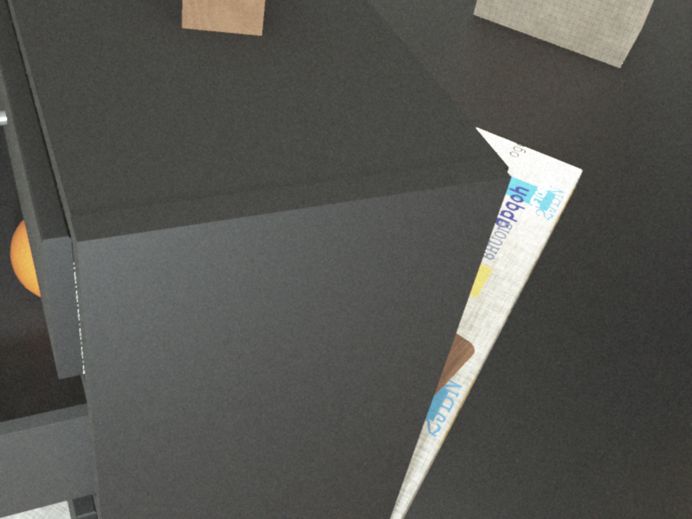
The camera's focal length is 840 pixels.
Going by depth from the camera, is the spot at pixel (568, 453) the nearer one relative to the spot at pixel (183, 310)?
no
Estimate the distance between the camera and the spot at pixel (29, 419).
The depth is 44.3cm.
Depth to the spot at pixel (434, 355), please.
49.6cm.
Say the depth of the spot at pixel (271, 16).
Approximately 49.5cm.
